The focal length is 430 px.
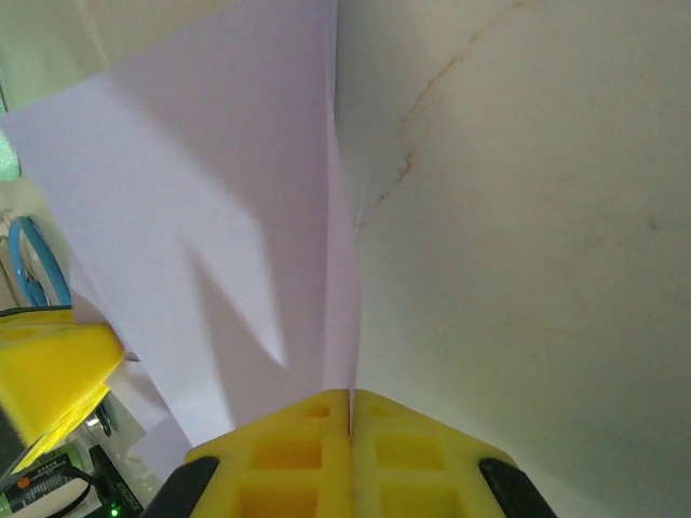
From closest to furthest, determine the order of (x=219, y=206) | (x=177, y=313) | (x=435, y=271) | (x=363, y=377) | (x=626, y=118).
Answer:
(x=626, y=118), (x=435, y=271), (x=363, y=377), (x=219, y=206), (x=177, y=313)

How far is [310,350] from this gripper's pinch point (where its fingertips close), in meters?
0.040

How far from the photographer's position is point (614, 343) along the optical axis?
0.068 metres

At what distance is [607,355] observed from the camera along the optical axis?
2.74 inches

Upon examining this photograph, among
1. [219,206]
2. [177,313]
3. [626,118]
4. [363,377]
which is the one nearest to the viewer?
[626,118]

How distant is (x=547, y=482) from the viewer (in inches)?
3.32

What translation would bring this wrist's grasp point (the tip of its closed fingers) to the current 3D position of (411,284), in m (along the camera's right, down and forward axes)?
(0.014, -0.028, 0.000)

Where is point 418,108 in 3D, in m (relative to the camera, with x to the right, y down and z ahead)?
(0.014, -0.029, 0.080)

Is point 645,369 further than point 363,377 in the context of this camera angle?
No

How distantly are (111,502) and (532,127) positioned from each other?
513 mm

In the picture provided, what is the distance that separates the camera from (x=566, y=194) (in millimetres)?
67

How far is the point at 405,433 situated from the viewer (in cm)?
7.1

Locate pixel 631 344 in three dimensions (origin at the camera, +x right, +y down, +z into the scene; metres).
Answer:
(0.046, 0.014, 0.066)

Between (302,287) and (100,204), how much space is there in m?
0.128

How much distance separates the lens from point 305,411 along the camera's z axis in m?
0.079

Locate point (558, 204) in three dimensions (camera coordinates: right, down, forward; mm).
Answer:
(35, -9, 68)

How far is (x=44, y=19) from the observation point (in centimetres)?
20.7

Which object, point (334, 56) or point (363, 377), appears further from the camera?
point (363, 377)

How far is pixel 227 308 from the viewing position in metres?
0.157

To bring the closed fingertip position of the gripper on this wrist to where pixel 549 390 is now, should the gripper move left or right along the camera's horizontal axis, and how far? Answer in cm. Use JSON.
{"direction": "right", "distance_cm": 3.7}

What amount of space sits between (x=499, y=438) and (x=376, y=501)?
0.151 feet

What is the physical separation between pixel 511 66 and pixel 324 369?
3.77 inches

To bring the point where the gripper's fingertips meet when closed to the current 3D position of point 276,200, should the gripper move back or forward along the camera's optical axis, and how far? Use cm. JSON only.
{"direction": "forward", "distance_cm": 2.7}

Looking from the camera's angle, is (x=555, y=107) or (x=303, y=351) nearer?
(x=555, y=107)

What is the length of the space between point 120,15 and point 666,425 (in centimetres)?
19.5

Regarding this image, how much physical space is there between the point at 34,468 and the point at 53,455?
0.95 inches

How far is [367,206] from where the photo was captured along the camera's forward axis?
3.80 inches
